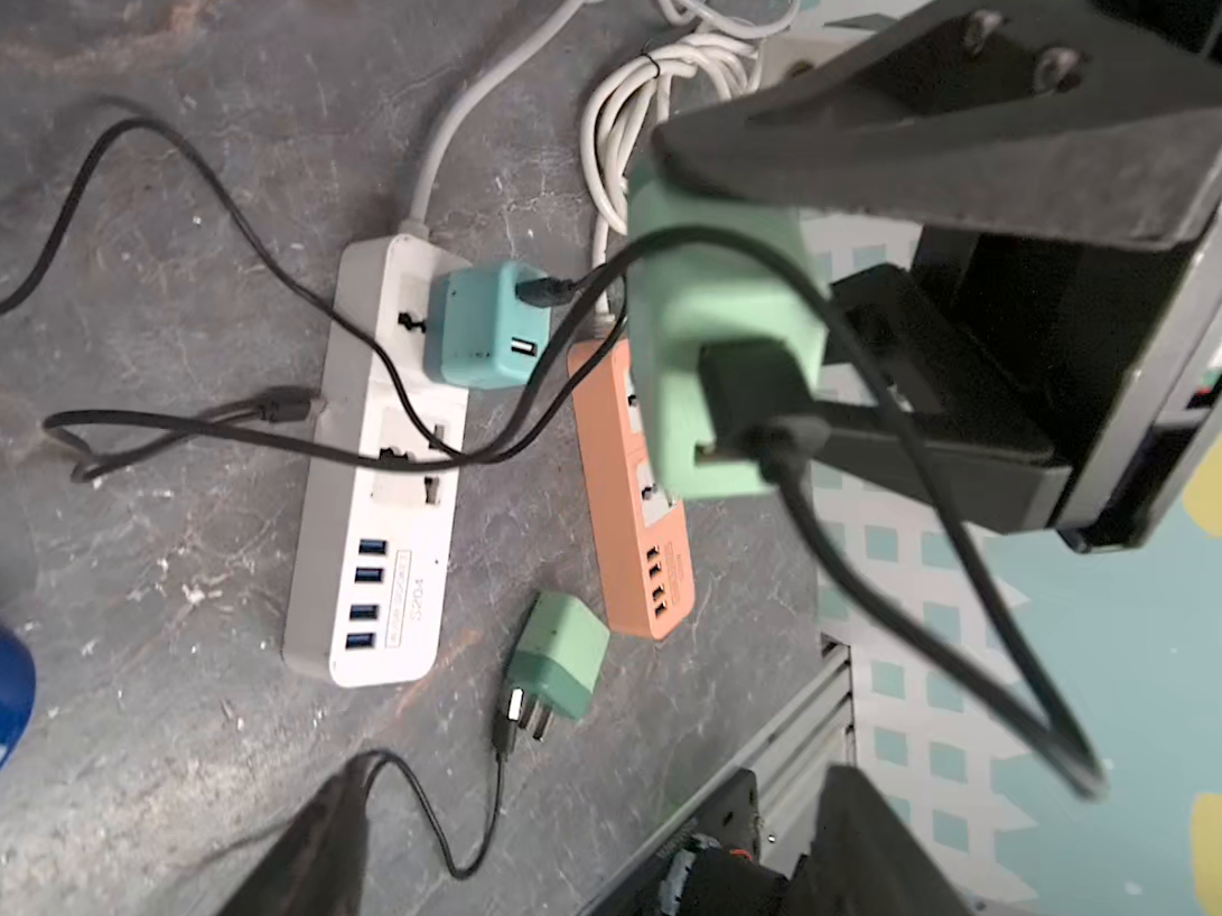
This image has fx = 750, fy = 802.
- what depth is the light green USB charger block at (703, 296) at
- approximately 0.115 m
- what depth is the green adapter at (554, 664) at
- approximately 0.355 m
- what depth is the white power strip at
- approximately 0.270 m
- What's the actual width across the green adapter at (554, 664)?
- approximately 0.044 m
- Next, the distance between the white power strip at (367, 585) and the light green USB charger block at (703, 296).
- approximately 0.198 m
